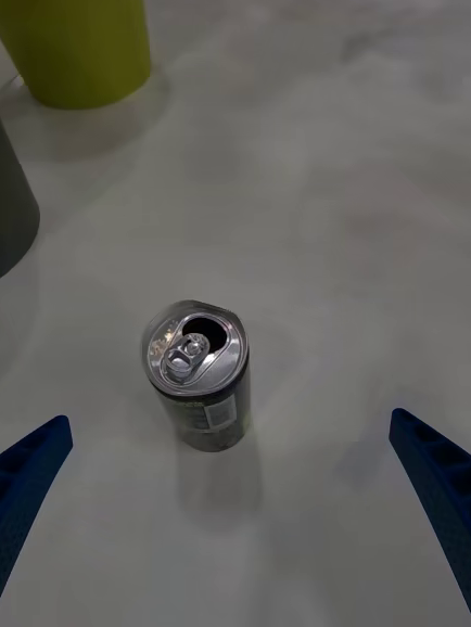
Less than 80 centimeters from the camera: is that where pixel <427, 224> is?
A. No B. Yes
B.
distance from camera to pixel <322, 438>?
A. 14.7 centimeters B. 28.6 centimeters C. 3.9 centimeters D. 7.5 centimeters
B.
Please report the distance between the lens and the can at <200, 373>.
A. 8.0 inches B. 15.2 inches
A.
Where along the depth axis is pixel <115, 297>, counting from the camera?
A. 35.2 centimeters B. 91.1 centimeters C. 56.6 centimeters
A.
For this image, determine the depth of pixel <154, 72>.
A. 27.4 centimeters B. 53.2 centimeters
B.
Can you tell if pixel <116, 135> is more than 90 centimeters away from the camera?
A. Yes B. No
B.
